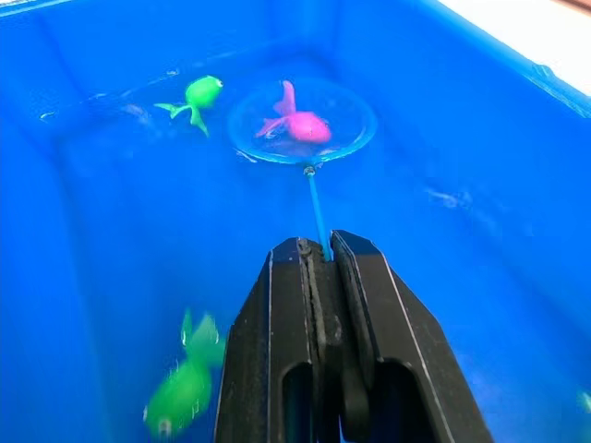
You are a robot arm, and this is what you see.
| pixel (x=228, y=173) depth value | 18.1 cm |
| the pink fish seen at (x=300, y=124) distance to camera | 18.0 cm |
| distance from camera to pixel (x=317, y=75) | 22.7 cm |
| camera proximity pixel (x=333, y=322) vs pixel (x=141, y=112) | pixel (x=333, y=322) |
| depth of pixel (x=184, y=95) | 21.6 cm |
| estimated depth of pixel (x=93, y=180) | 19.0 cm |
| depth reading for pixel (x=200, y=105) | 21.0 cm |
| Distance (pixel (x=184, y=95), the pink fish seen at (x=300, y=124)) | 8.3 cm |
